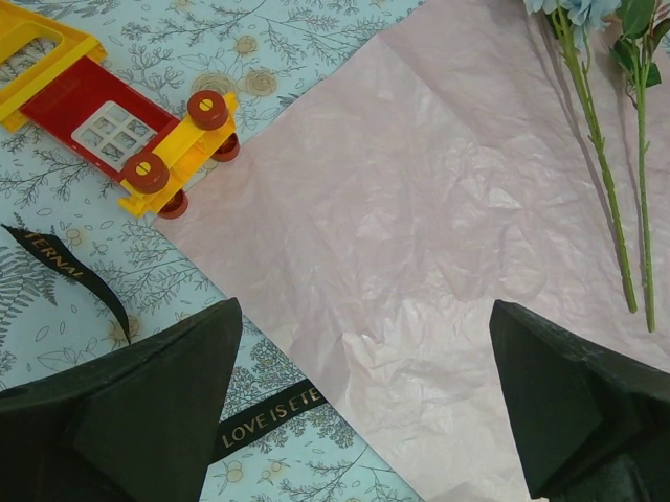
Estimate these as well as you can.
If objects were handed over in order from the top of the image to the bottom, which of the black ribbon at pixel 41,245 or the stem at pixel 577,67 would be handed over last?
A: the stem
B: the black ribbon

B

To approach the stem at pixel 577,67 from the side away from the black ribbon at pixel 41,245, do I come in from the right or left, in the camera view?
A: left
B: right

B

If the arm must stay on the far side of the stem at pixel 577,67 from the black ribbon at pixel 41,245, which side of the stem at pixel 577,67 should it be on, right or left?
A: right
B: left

A

